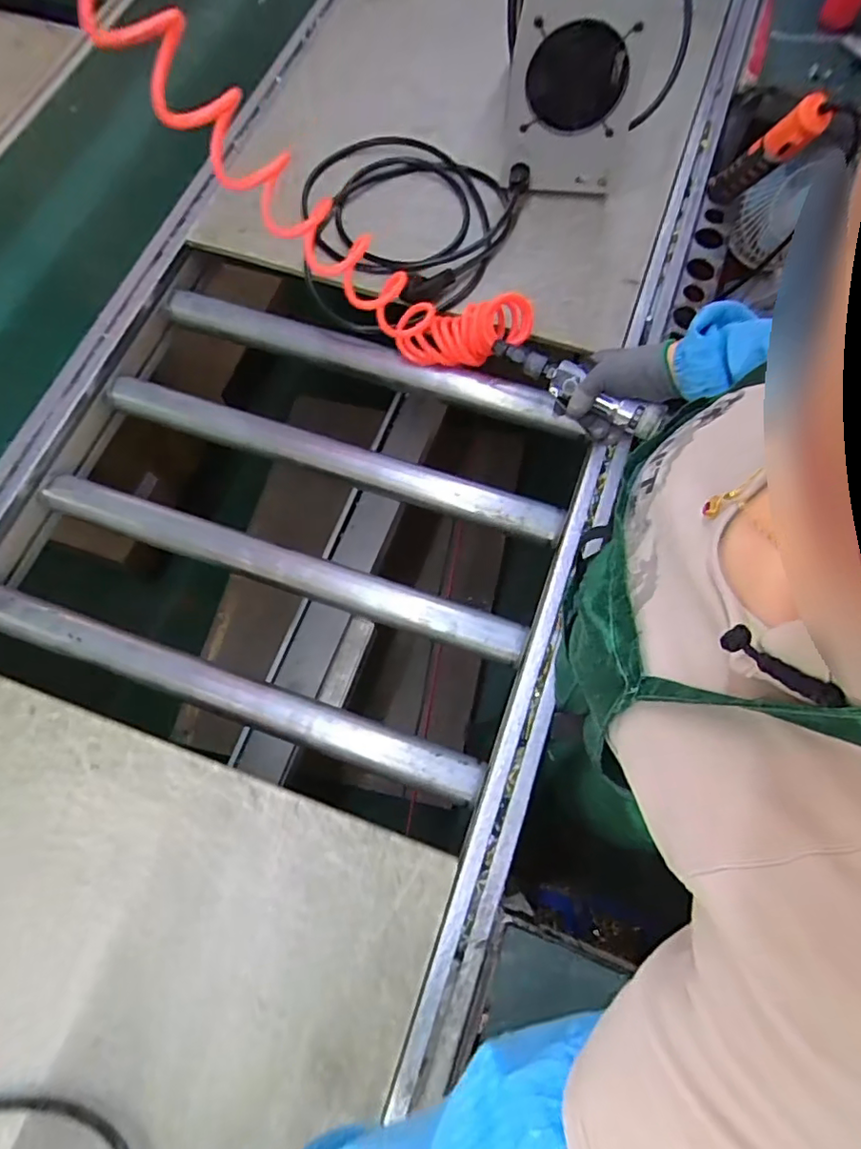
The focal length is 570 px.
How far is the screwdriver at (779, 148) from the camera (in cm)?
70.0
